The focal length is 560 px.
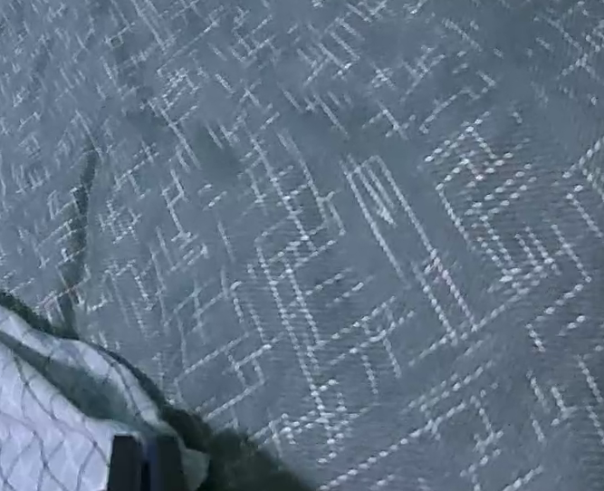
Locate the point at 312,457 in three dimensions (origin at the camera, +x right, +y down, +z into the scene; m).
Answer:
(0.004, 0.043, 0.110)

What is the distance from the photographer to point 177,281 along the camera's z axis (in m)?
0.150

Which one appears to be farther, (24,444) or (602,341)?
(24,444)

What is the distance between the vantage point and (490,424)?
0.095 metres

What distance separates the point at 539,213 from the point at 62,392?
137 mm

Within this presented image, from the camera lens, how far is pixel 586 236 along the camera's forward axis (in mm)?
97

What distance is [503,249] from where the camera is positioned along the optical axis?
0.106 m

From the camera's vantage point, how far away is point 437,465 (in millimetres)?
97

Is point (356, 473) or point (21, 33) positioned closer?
point (356, 473)

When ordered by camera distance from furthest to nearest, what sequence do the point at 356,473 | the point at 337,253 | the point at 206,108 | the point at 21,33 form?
the point at 21,33 > the point at 206,108 > the point at 337,253 > the point at 356,473

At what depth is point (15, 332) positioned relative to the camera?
0.170m

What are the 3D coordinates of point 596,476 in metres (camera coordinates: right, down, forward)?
(0.053, 0.036, 0.080)

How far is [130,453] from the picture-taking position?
4.13 inches

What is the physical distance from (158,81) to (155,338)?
0.303 feet

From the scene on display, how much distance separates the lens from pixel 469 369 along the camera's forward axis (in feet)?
0.333

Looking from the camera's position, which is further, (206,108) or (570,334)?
(206,108)

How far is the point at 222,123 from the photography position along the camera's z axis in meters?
0.162

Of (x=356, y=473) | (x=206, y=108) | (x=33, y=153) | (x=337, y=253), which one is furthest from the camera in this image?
(x=33, y=153)

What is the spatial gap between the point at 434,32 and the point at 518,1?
2.4 centimetres

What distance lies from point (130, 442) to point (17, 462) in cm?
6.4

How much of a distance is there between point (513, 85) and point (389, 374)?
68 mm

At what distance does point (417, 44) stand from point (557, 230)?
0.198 feet

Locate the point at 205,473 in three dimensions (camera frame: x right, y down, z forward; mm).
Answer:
(-21, 53, 122)
